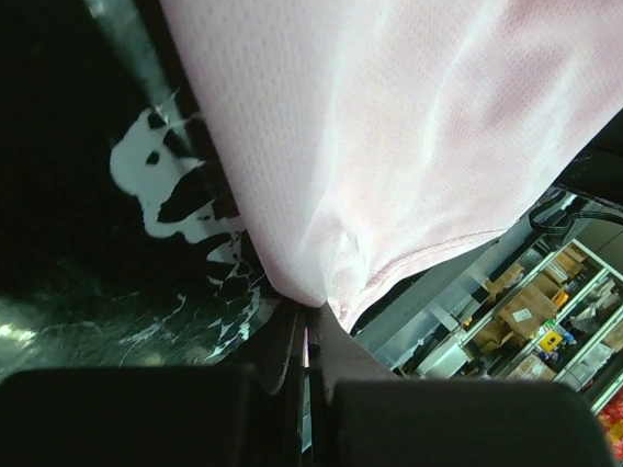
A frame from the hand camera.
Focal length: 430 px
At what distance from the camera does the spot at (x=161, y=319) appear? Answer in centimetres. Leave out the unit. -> 10.2
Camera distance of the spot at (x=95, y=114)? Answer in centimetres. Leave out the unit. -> 5.5
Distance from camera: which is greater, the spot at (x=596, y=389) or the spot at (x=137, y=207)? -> spot at (x=596, y=389)
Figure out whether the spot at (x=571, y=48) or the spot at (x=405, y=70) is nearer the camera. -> spot at (x=405, y=70)
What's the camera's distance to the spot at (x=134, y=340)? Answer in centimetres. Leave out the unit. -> 10.1
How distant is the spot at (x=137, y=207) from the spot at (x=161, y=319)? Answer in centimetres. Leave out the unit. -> 4.0
